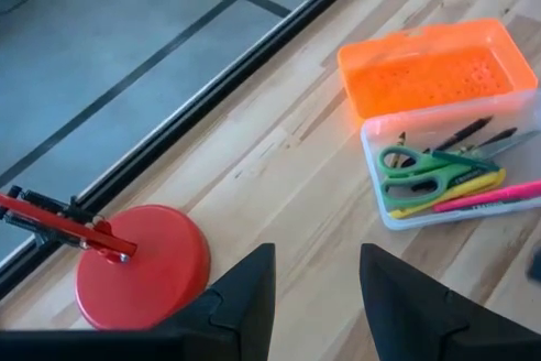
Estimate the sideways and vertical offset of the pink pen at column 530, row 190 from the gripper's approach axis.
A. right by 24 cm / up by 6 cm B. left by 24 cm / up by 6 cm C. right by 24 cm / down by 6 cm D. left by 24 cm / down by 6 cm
C. right by 24 cm / down by 6 cm

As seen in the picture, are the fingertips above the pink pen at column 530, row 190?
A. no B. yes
A. no

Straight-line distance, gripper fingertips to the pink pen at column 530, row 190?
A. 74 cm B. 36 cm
B. 36 cm

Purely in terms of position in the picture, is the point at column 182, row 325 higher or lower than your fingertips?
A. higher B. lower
B. lower

